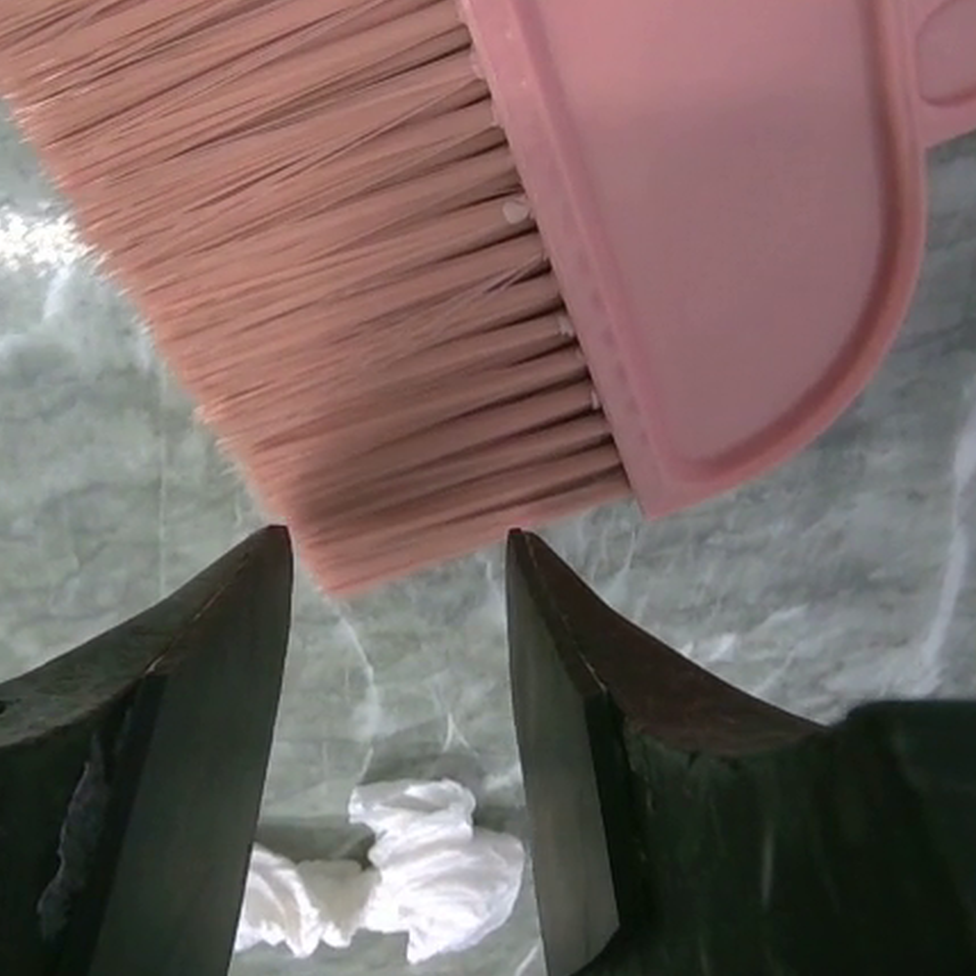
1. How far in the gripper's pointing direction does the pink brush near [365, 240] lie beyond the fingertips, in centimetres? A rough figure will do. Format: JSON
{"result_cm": 2}
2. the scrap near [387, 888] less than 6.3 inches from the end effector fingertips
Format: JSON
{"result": true}
